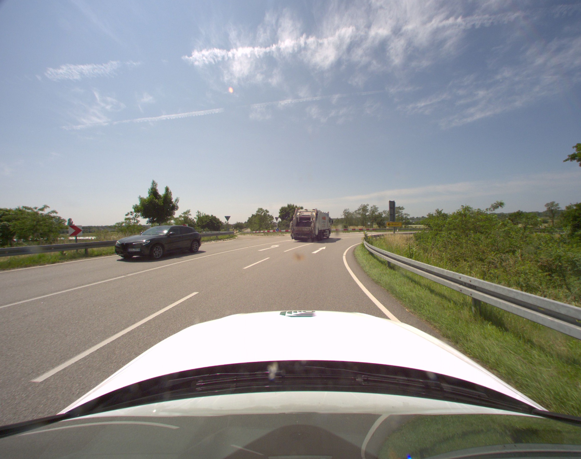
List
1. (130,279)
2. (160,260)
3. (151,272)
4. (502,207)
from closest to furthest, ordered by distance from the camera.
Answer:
(130,279), (151,272), (160,260), (502,207)

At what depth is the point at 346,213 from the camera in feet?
203

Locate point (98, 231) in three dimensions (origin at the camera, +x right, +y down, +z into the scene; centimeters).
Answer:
(-1686, 24, 1874)

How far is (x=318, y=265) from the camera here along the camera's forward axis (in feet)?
29.4

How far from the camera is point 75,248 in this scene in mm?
10512

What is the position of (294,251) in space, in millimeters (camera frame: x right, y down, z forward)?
(-4, 1486, 14026)

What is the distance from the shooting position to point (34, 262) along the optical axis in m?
8.55

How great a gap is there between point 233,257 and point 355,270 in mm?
6292

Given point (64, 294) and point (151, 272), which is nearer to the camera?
point (64, 294)

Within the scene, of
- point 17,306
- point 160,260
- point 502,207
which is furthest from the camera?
point 502,207

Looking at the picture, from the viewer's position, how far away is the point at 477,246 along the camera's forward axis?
8100 millimetres

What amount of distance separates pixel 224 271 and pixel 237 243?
12636 mm

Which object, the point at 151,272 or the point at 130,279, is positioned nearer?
the point at 130,279

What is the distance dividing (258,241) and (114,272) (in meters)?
15.0

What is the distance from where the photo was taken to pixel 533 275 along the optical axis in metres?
5.76

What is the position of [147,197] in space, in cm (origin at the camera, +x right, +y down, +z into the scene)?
(-1688, -346, 2490)

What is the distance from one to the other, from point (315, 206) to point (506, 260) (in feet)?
58.5

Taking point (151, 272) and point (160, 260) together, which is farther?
point (160, 260)

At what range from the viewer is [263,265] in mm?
8899

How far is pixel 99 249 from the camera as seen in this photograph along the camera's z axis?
12991mm

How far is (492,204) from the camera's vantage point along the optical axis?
11.3 meters

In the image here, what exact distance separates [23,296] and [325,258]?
971 centimetres

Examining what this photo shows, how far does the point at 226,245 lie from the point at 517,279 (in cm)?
1646
